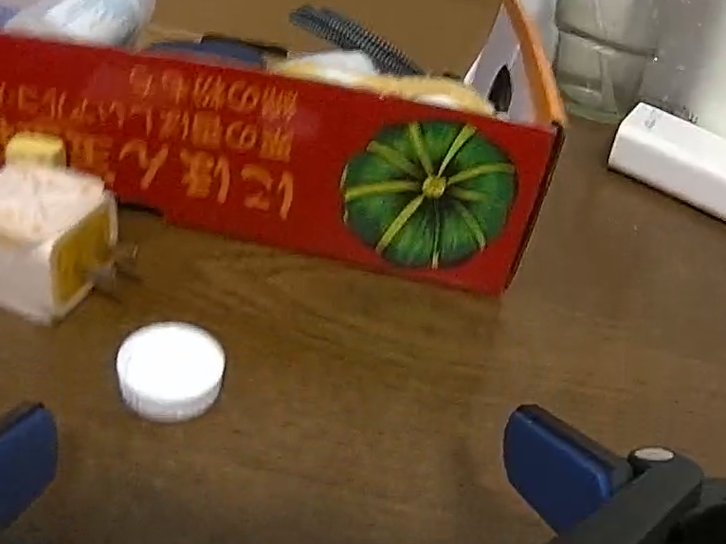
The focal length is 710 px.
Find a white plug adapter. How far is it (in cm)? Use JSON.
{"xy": [27, 238], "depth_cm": 20.2}
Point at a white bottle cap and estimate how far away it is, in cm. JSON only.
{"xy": [170, 371], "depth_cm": 19.4}
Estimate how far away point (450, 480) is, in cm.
18.5
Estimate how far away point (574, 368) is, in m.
0.229
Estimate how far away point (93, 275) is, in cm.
23.0
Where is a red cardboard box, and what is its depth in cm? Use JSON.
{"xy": [188, 166], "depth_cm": 25.3}
